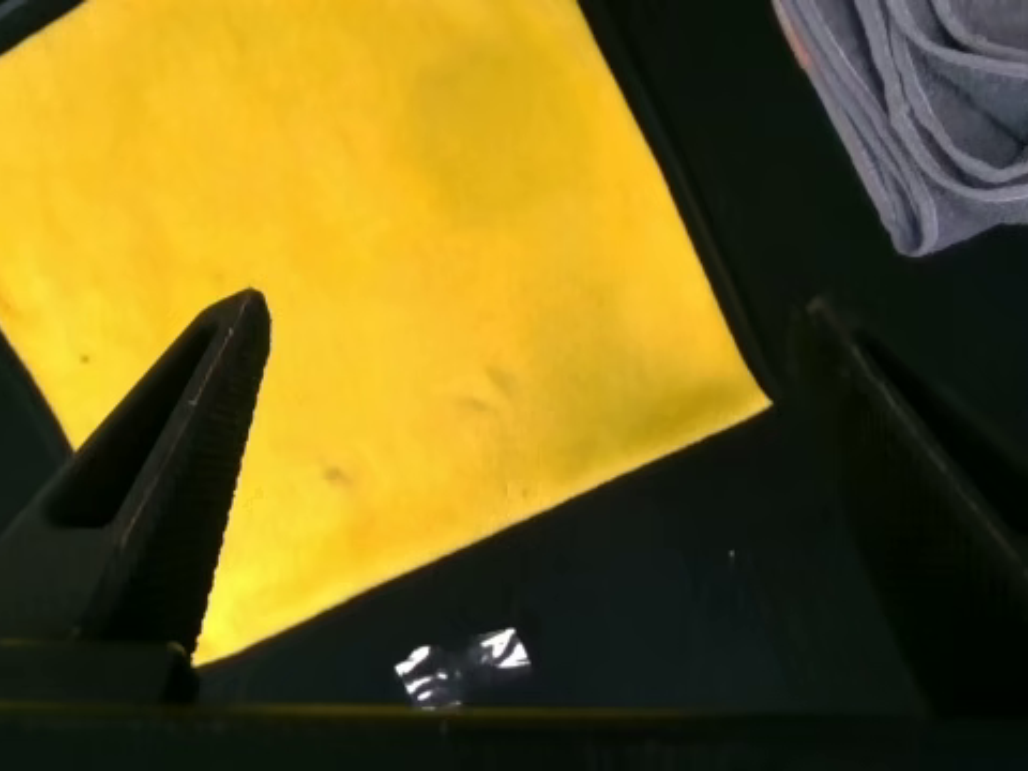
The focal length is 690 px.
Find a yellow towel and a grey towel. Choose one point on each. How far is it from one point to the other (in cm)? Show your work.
Yellow towel: pixel (371, 157), depth ≈ 28.2 cm
Grey towel: pixel (975, 88), depth ≈ 25.7 cm
Offset in the image plane ≈ 23.0 cm
Depth offset = 28.2 − 25.7 = 2.5 cm
Distance = √(offset in the image plane² + depth offset²) = √(23.0² + 2.5²) = 23.1 cm
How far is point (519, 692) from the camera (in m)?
0.31
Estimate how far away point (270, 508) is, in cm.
30.1
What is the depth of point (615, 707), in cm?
30.7
